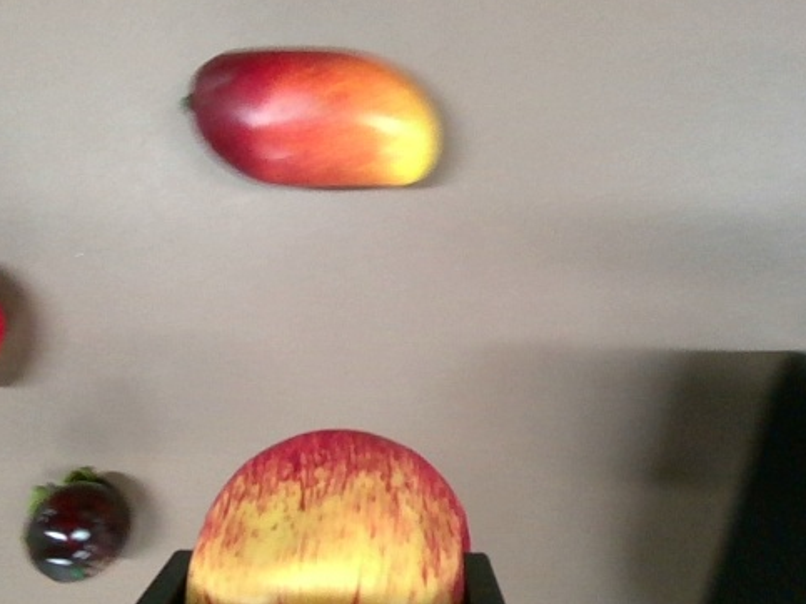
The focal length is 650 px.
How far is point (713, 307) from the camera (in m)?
0.343
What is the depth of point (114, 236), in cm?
37.1
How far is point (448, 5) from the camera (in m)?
0.321
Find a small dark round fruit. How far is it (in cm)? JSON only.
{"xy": [80, 516], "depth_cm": 37.2}
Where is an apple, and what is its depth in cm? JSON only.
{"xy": [324, 583], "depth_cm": 12.5}
